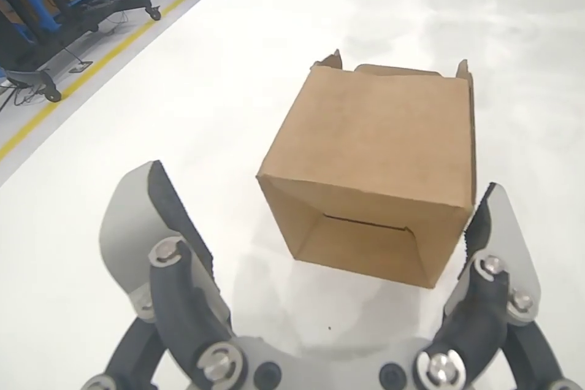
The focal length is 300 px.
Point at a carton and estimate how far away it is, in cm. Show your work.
Position in the image: (375, 137)
Edges: (260, 167), (475, 176)
Size in pixels = sqrt((475 - 260)^2 + (176 - 167)^2) = 215 px
Actual size: about 8.1 cm
Distance = focal length * actual size / size in pixels = 300 * 8.1 / 215 = 11.3 cm
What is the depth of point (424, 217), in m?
0.106
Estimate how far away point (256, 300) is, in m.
0.160
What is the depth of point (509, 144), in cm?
22.2
